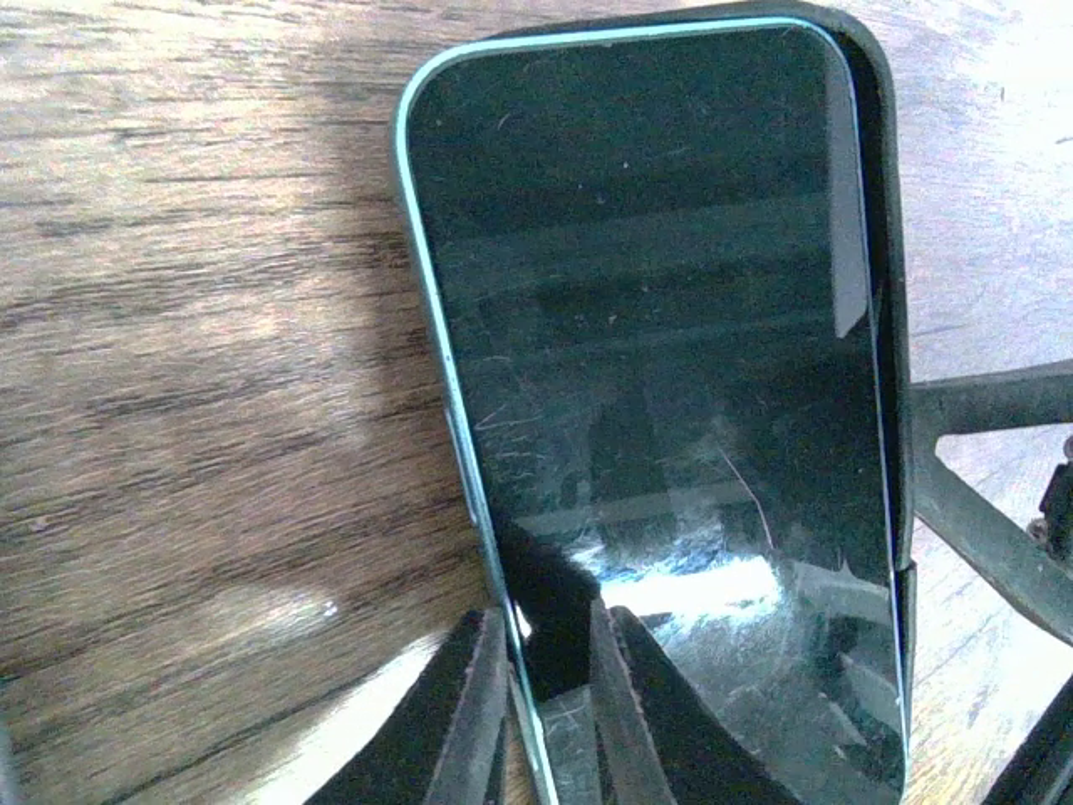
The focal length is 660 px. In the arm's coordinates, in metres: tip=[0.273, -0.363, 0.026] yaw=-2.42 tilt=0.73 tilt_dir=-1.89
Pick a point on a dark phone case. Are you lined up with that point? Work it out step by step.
Dark phone case: pixel (869, 67)
Going straight down, the gripper lands at: (535, 641)
Error right in the image ≈ 0.044 m
Error up in the image ≈ 0.084 m
Image right, in the arm's axes = (cos(yaw), sin(yaw)) = (cos(-2.42), sin(-2.42)) = (-0.751, -0.661)
Image up, in the arm's axes = (-sin(yaw), cos(yaw)) = (0.661, -0.751)
Move = error right · image right + error up · image up = 0.044 · (-0.751, -0.661) + 0.084 · (0.661, -0.751) = (0.022, -0.092) m
Target = tip + move = (0.273, -0.363) + (0.022, -0.092) = (0.295, -0.455) m
Length of the move = √(0.022² + (-0.092)²) = 0.095 m
Lined up (within 0.02 m)? 0.095 ≥ 0.02, so no
